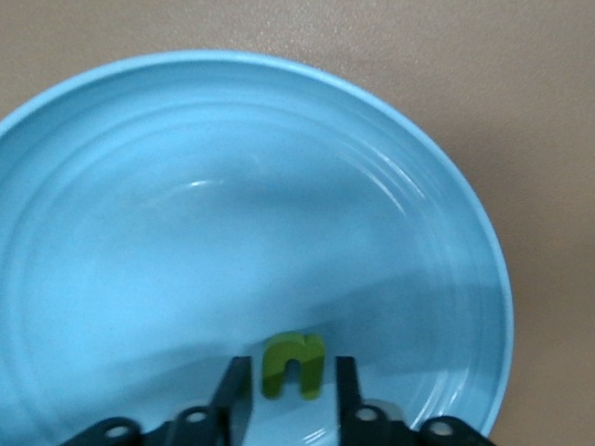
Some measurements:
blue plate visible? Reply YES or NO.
YES
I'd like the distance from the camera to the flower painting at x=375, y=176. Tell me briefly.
The camera can't see the flower painting from here.
